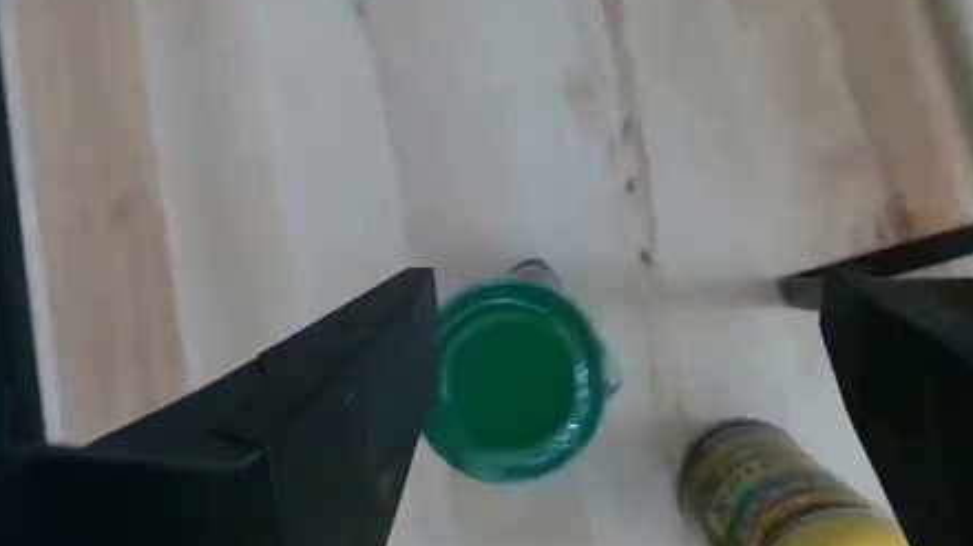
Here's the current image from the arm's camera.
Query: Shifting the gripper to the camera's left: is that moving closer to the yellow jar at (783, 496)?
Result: no
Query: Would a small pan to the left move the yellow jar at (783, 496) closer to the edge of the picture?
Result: yes
